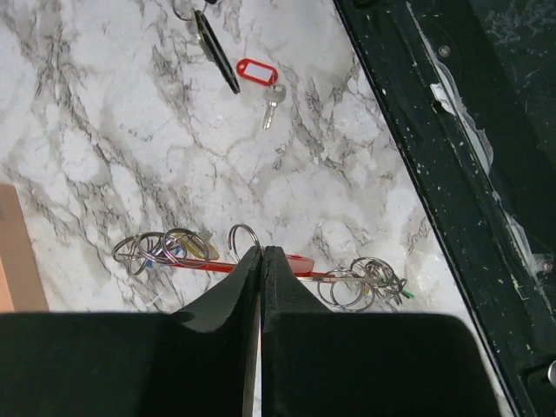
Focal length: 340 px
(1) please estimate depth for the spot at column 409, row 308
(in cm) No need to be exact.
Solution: 34 cm.
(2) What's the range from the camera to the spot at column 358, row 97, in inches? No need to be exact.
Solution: 14 in.
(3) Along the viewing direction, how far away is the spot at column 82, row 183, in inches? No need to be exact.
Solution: 15 in.
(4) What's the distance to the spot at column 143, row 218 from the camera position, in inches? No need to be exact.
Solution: 15 in.
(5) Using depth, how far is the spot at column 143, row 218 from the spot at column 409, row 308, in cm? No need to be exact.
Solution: 30 cm.
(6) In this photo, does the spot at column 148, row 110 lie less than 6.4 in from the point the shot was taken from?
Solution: No.
